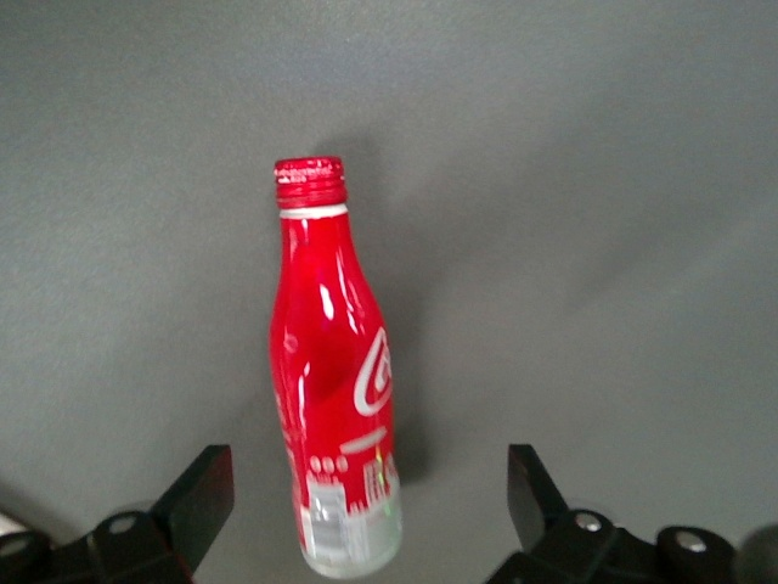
With respect to the gripper tips, the lateral displacement of the coke bottle at <331, 368> is 1.4 cm to the left.
The gripper's vertical error to the coke bottle at <331, 368>, expressed in its own frame, is 2.3 cm up.
The remaining forward travel before the fingers are even with the coke bottle at <331, 368> is 2.3 cm.
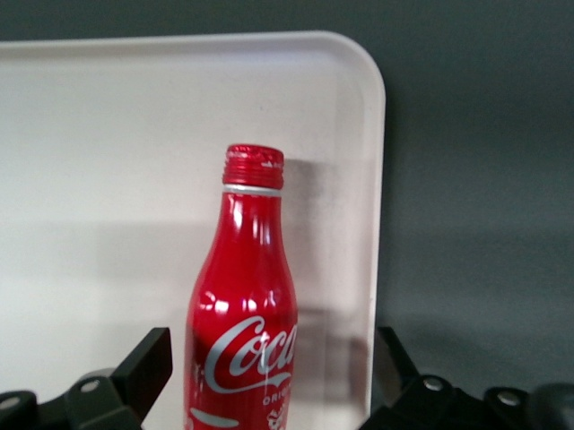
With respect to the gripper tips, the lateral displacement of the coke bottle at <242, 313> is 1.0 cm to the left.
The gripper's vertical error to the coke bottle at <242, 313>, expressed in its own frame, is 1.4 cm up.
The remaining forward travel before the fingers are even with the tray at <118, 127> is 6.6 cm.
